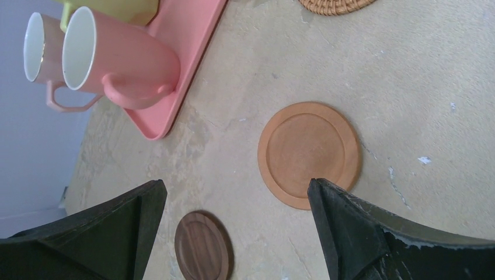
1. If I add a logo on one half, which half keeps it off the cup, right or left?
right
2. If this photo were flipped horizontally, would the cup appear on the left or right side of the gripper?
right
